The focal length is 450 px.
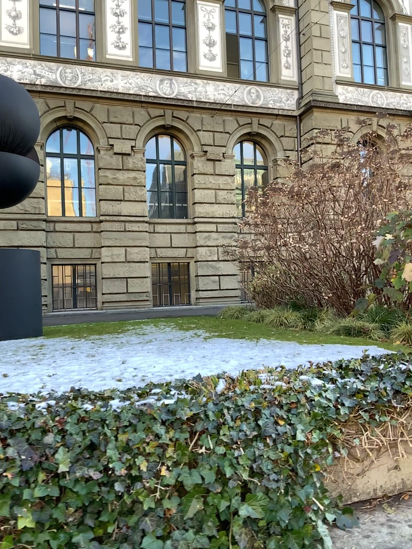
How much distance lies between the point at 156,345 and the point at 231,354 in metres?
1.03

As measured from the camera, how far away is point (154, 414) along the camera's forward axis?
1.91 m

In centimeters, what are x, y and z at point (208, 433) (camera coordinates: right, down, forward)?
(1, 67, 185)

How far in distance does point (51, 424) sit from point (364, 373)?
160 cm

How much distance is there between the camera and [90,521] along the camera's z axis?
1.64 meters

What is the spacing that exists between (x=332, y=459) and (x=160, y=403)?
84 cm

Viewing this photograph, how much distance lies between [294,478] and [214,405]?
0.43m

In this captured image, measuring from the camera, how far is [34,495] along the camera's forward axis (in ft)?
5.16

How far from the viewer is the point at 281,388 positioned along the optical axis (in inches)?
86.2

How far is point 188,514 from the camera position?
5.65 feet

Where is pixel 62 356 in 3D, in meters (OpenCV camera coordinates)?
(-1.34, 0.82, 4.28)

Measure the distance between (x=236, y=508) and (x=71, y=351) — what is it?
3.22m

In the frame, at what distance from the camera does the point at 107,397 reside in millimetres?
2020

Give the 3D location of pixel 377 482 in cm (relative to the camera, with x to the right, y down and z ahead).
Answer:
(85, 106, 225)

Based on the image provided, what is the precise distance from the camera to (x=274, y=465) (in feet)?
6.00

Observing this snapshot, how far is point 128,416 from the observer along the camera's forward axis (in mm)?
1875

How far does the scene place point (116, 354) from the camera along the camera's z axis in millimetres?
4273
